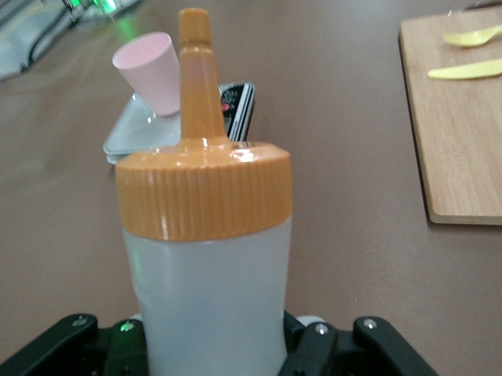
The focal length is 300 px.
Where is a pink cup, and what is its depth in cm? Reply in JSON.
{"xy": [145, 60], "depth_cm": 38.1}
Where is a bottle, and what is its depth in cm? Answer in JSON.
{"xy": [206, 201], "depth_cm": 7.2}
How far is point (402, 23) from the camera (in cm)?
43.9
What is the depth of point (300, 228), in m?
0.311
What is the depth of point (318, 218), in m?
0.313
